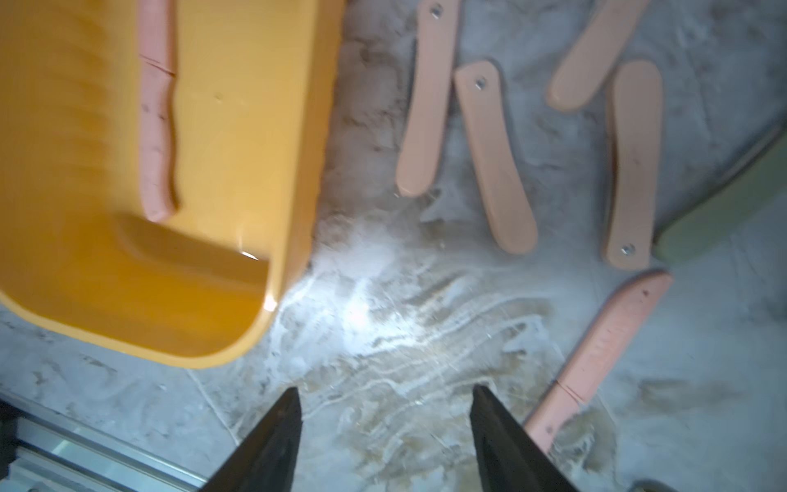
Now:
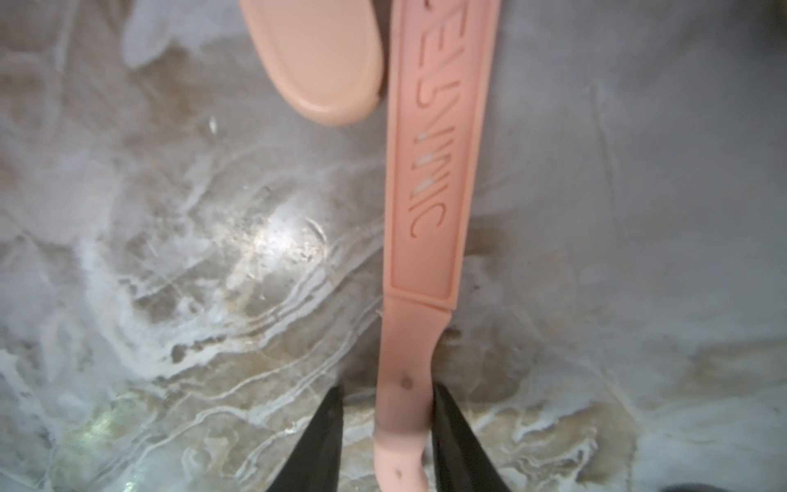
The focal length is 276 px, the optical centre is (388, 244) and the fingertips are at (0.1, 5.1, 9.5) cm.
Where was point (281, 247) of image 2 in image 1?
[452, 296]
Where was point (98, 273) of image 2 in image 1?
[360, 293]
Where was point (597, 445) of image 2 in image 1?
[594, 439]
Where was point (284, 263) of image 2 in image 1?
[451, 304]
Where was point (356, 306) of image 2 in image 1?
[478, 330]
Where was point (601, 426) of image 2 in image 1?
[596, 425]
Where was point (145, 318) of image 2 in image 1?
[370, 319]
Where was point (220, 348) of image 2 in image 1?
[401, 342]
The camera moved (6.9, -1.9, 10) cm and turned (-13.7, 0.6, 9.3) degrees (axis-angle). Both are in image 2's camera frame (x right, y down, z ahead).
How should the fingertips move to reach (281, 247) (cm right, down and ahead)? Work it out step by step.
Same point in image 1: (452, 296)
Lens distortion: small
Without the rotation = (452, 296) rotated by (13.7, -0.6, -9.3) degrees = (450, 219)
Disparity in x = 450 − 281 = 169 px
Pixels from centre = 450 − 388 = 62 px
Depth = (focal length × move right − pixels from centre × move ahead) / disparity = (276 × 6.9 − 62 × 10) / 169 = (1904.4 − 620) / 169 = 1284.4 / 169 = 7.6 cm
Right of the camera = (x − centre x) × depth / focal length = (281 − 388) × 7.6 / 276 = -2.9 cm
Down from the camera = (y − centre y) × depth / focal length = (247 − 244) × 7.6 / 276 = 0.1 cm
From the fingertips = (right, down, depth) − fingertips = (-2.9, 0.1, 7.6) − (0.1, 5.1, 9.5) = (-3.0, -5.0, -1.9) cm
Between the fingers? no
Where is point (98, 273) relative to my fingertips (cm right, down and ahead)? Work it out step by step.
Same point in image 1: (360, 293)
Lens distortion: small
Without the rotation = (360, 293) rotated by (13.7, -0.6, -9.3) degrees = (360, 231)
Disparity in x = 360 − 98 = 262 px
Pixels from centre = 360 − 388 = -28 px
Depth = (focal length × move right − pixels from centre × move ahead) / disparity = (276 × 6.9 − (-28) × 10) / 262 = (1904.4 − (-280)) / 262 = 2184.4 / 262 = 8.3 cm
Right of the camera = (x − centre x) × depth / focal length = (98 − 388) × 8.3 / 276 = -8.7 cm
Down from the camera = (y − centre y) × depth / focal length = (273 − 244) × 8.3 / 276 = 0.9 cm
From the fingertips = (right, down, depth) − fingertips = (-8.7, 0.9, 8.3) − (0.1, 5.1, 9.5) = (-8.8, -4.2, -1.2) cm
Between the fingers? no
